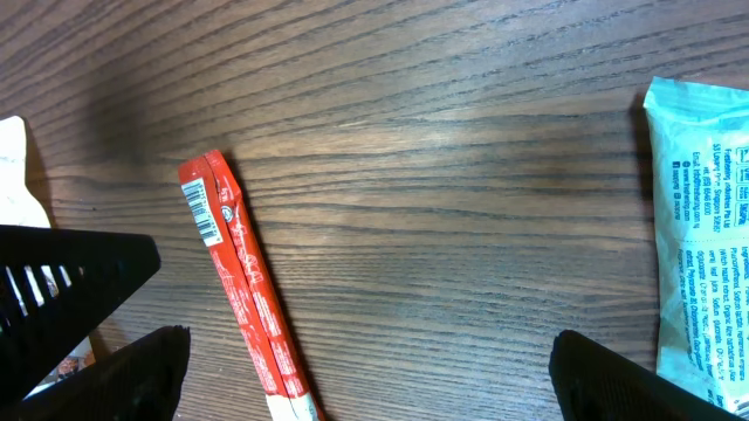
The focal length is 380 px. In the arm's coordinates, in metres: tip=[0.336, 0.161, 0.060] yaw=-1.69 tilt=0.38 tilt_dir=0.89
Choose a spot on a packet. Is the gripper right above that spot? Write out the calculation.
Packet: pixel (698, 112)
Where the gripper would land: (424, 257)
Offset right in the image ≈ 0.077 m
Offset up in the image ≈ 0.059 m
Image right, in the arm's axes = (cos(yaw), sin(yaw)) = (cos(-1.69), sin(-1.69)) = (-0.119, -0.993)
Image up, in the arm's axes = (-sin(yaw), cos(yaw)) = (0.993, -0.119)
Move = offset right × image right + offset up × image up = 0.077 × (-0.119, -0.993) + 0.059 × (0.993, -0.119) = (0.049, -0.083) m
New position = tip + move = (0.336, 0.161) + (0.049, -0.083) = (0.385, 0.078) m
Length of the move = √(0.049² + (-0.083)²) = 0.096 m
Lined up (within 0.02 m)? 0.096 ≥ 0.02, so no
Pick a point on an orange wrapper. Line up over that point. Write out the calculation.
Orange wrapper: pixel (212, 191)
Where the gripper would land: (424, 257)
Offset right in the image ≈ -0.098 m
Offset up in the image ≈ 0.023 m
Image right, in the arm's axes = (cos(yaw), sin(yaw)) = (cos(-1.69), sin(-1.69)) = (-0.119, -0.993)
Image up, in the arm's axes = (-sin(yaw), cos(yaw)) = (0.993, -0.119)
Move = offset right × image right + offset up × image up = -0.098 × (-0.119, -0.993) + 0.023 × (0.993, -0.119) = (0.035, 0.095) m
New position = tip + move = (0.336, 0.161) + (0.035, 0.095) = (0.371, 0.256) m
Length of the move = √(0.035² + 0.095²) = 0.101 m
Lined up before moving (within 0.02 m)? 0.101 ≥ 0.02, so no
